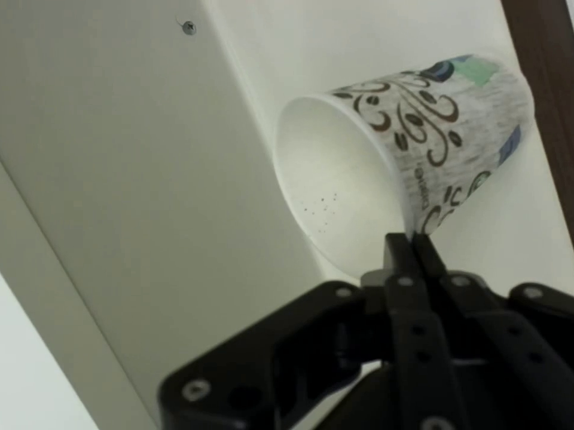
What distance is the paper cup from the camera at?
15.8 centimetres
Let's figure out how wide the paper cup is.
6.5 centimetres
